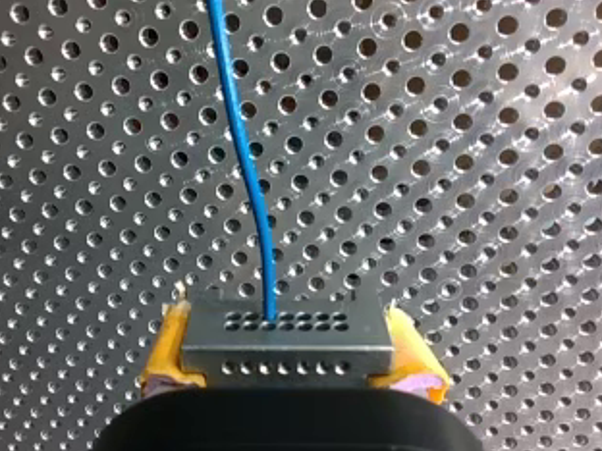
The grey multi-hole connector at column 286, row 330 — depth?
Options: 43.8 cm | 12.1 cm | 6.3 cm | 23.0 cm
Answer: 12.1 cm
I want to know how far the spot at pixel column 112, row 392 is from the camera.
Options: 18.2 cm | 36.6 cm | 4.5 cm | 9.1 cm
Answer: 36.6 cm
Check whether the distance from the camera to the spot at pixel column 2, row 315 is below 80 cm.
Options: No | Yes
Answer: Yes
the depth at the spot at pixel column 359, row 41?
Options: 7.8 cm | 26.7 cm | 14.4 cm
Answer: 26.7 cm
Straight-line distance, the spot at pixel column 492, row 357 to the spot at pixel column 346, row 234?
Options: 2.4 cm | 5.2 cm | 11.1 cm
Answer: 11.1 cm
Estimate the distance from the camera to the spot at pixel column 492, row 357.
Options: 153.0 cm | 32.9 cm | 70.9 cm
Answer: 32.9 cm
